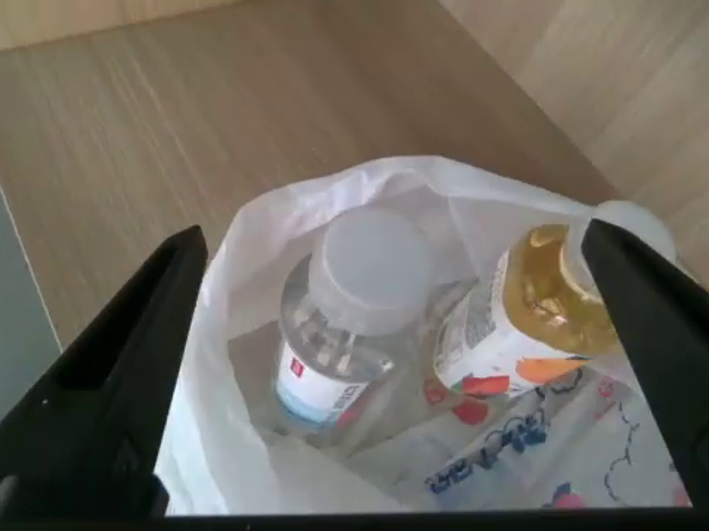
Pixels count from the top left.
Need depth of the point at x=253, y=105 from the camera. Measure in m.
0.436
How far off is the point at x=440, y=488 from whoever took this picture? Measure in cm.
27.6
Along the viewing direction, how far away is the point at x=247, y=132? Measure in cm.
41.9
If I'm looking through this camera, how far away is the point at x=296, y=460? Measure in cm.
25.8
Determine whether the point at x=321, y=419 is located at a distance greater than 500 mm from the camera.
no
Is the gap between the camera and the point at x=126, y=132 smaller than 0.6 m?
yes
